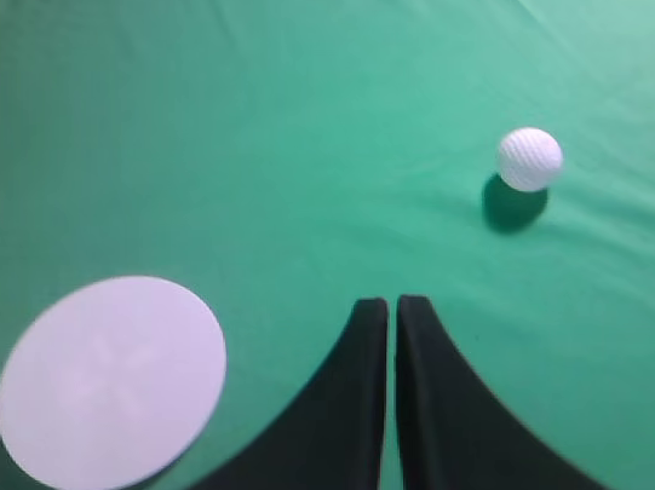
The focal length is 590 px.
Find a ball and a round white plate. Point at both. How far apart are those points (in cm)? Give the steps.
Ball: pixel (530, 153), depth: about 35.5 cm
Round white plate: pixel (110, 385), depth: about 33.0 cm
Offset in the image plane: about 27.0 cm
Depth offset = 35.5 - 33.0 = 2.5 cm
Straight-line distance = sqrt(offset in the image plane^2 + depth offset^2) = sqrt(27.0^2 + 2.5^2) = 27.1 cm
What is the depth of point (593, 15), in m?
0.47
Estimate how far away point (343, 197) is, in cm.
39.5
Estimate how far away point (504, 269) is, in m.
0.36
